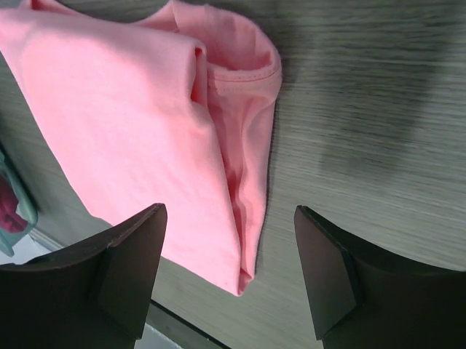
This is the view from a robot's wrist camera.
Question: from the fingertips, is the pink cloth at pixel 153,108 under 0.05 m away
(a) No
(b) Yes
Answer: (a) No

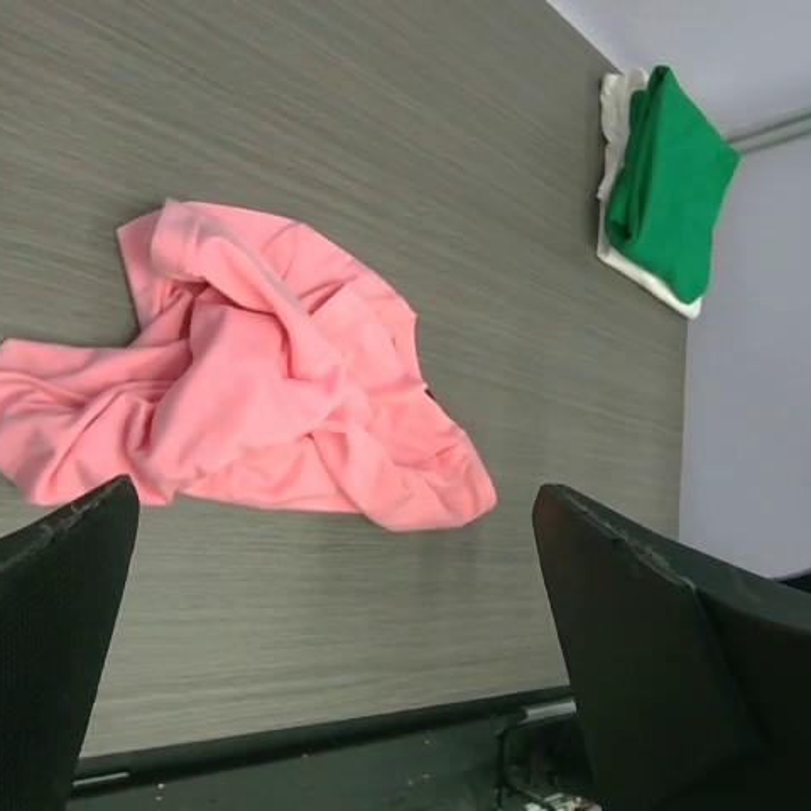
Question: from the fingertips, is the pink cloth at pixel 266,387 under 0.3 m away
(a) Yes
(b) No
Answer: (a) Yes

